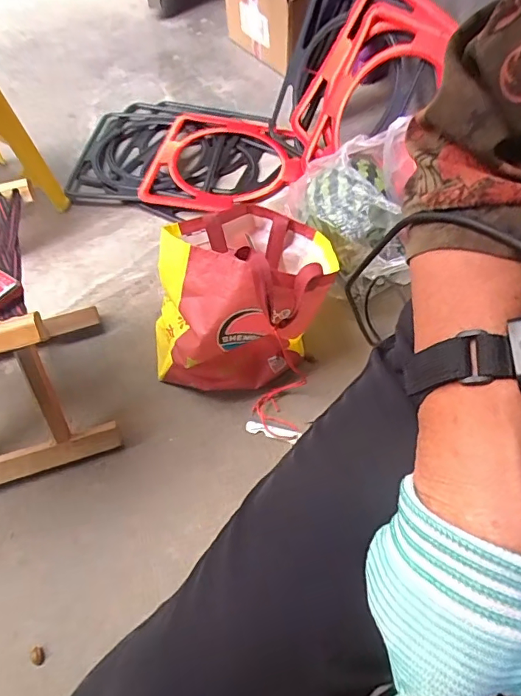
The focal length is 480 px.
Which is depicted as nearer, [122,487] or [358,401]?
[358,401]

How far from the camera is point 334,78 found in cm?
95.8

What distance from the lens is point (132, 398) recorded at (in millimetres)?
793

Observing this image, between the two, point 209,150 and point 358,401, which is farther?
point 209,150

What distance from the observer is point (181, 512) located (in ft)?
2.282

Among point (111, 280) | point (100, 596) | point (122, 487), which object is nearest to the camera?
point (100, 596)

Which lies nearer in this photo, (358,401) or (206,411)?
(358,401)

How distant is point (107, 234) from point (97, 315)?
24.6 centimetres

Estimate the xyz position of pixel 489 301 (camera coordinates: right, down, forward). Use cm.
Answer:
(11.7, -2.4, 24.8)

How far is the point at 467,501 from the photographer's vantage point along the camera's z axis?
8.48 inches

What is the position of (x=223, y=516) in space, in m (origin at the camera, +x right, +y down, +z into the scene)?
(-0.053, 0.243, 0.695)

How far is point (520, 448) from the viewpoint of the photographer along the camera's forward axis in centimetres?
21.5

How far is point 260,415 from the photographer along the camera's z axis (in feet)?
2.493

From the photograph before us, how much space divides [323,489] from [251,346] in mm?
475

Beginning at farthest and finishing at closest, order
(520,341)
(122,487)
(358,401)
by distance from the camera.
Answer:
(122,487) > (358,401) > (520,341)

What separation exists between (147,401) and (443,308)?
611mm

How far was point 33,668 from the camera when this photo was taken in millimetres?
587

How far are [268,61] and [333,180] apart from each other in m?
0.650

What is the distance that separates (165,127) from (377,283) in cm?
71.3

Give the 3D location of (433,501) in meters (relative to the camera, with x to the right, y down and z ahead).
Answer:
(0.083, 0.073, 0.232)

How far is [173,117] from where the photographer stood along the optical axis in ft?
3.840

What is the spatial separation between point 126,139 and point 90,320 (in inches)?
21.47

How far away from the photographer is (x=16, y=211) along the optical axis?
614 mm
